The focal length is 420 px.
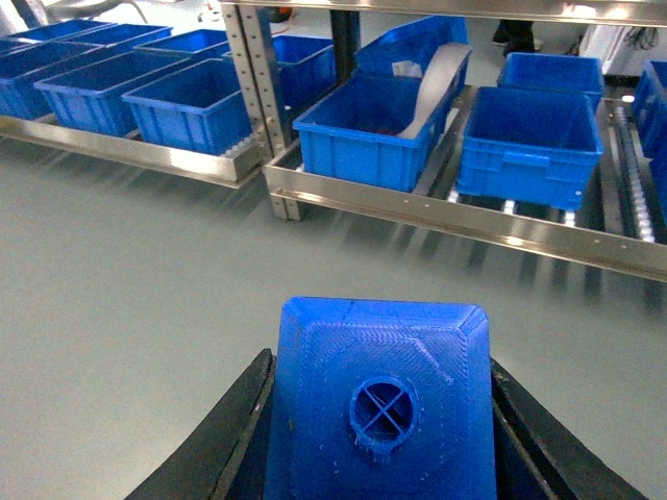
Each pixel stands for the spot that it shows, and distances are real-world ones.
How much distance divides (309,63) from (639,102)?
1.245 meters

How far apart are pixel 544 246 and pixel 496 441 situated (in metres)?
1.107

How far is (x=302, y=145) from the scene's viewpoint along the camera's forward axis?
1.201 m

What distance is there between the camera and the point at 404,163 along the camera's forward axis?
1101 mm

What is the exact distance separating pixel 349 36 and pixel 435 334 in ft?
6.165

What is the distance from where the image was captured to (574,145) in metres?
1.241

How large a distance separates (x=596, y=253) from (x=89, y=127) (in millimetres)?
1755

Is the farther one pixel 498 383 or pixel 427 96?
pixel 427 96

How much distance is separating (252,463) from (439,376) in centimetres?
3.6

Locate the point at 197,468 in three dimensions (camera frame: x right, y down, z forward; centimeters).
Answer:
(-2.3, 3.3, 6.6)

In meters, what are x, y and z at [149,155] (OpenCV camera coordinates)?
(-0.682, -0.366, 1.484)

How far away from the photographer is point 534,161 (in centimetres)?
103.3

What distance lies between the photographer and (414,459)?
0.075m

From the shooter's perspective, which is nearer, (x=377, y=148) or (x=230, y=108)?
(x=377, y=148)

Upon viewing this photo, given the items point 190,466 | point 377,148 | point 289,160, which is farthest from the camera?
point 289,160

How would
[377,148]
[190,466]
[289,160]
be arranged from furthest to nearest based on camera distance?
1. [289,160]
2. [377,148]
3. [190,466]

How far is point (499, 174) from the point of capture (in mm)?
1102

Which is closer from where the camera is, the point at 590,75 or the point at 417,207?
the point at 417,207

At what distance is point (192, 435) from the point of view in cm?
7.4

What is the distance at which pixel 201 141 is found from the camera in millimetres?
1376

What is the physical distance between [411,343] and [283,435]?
3.0cm

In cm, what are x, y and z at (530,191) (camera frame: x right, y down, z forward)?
(49.4, -17.9, 110.3)

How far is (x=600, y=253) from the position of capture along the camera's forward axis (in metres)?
1.026
